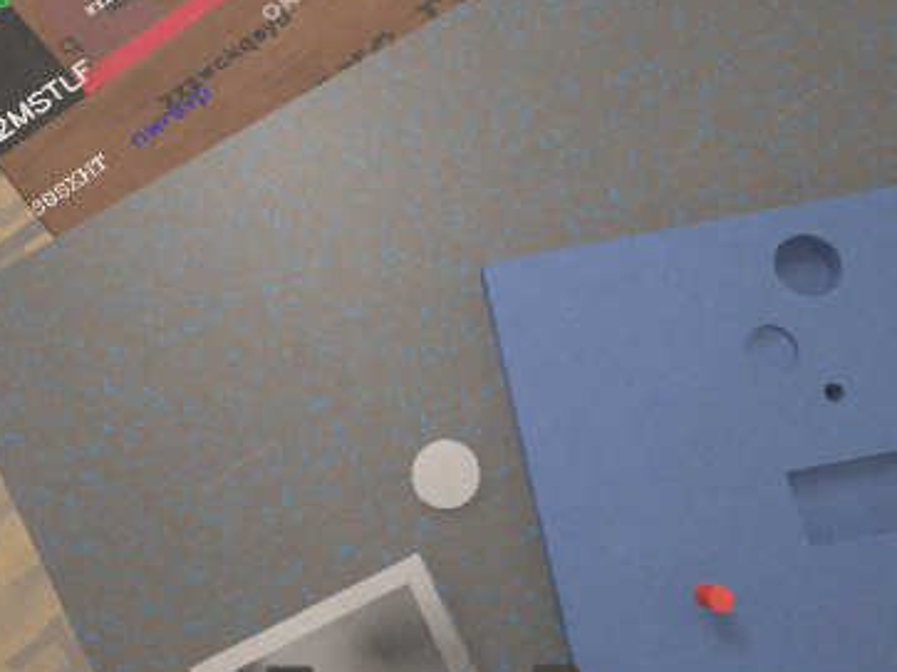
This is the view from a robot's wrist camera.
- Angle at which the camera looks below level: 73 deg
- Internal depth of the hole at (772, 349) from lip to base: 0.3 centimeters
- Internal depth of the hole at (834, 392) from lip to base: 0.8 centimeters
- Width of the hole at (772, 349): 1.8 centimeters
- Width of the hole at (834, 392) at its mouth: 0.7 centimeters
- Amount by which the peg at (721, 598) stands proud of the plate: 1.3 centimeters
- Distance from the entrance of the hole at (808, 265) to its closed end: 0.9 centimeters
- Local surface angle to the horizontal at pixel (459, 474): 0 deg
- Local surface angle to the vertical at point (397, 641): 90 deg
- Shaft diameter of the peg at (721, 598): 0.7 centimeters
